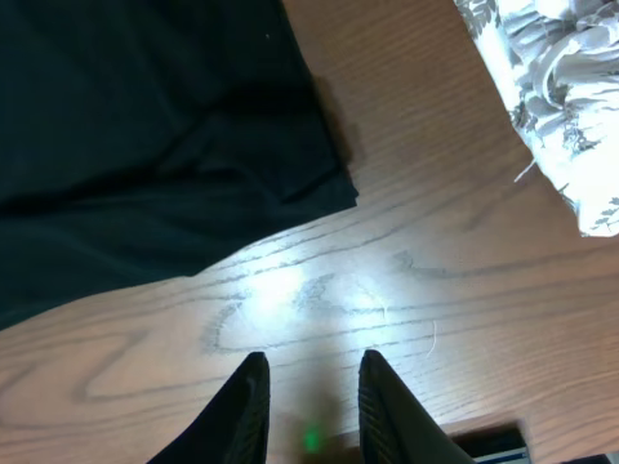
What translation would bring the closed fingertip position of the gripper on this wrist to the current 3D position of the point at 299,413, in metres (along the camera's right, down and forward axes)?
(-0.009, 0.127, 0.278)

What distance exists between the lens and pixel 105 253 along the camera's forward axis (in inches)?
11.97

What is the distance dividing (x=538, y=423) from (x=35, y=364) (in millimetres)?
445

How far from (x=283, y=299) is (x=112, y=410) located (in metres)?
0.20

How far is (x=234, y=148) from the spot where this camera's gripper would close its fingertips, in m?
0.20

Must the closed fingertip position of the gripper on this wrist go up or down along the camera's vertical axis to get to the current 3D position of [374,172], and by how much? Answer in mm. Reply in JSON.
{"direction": "up", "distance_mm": 74}

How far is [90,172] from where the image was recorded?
0.935ft

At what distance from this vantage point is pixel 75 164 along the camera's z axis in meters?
0.28

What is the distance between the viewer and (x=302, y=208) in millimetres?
288

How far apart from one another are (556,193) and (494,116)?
0.236ft

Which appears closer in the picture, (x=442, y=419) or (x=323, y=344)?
(x=323, y=344)

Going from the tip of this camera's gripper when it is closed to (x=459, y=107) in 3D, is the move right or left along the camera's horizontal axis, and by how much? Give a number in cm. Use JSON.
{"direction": "right", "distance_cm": 9.3}

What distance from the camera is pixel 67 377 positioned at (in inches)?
14.45

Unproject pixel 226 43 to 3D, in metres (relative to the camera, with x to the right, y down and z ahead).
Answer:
(-0.050, -0.113, 0.250)

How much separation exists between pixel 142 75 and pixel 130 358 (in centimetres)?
23.1

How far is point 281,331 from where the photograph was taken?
1.107ft

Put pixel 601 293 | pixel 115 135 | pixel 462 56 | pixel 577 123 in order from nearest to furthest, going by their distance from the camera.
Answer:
1. pixel 577 123
2. pixel 462 56
3. pixel 115 135
4. pixel 601 293

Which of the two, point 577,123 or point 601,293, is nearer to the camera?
point 577,123

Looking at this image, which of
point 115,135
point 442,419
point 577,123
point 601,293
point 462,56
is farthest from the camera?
point 442,419

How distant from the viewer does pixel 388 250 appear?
0.995 ft

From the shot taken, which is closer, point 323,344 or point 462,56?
point 462,56

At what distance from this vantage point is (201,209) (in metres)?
0.29

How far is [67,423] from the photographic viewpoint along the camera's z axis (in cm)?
39.1

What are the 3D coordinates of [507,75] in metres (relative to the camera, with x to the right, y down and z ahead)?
(0.117, -0.092, 0.243)

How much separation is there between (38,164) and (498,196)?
1.030ft

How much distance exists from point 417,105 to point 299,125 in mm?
75

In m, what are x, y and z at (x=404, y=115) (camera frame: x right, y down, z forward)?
(0.060, -0.074, 0.263)
